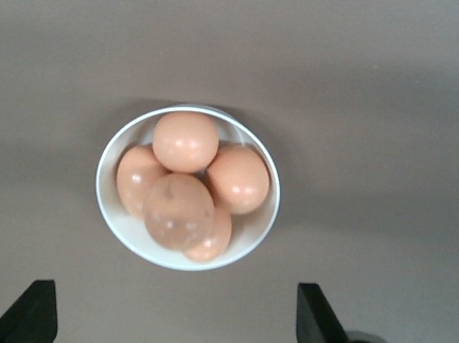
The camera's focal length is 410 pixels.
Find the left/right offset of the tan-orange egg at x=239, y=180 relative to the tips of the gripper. 31 mm right
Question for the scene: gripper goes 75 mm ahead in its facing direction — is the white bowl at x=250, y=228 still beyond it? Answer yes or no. yes
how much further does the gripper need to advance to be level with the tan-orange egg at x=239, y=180 94 mm
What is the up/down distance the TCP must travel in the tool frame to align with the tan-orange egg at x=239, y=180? 25 mm up
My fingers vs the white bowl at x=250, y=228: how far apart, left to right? 42 mm right
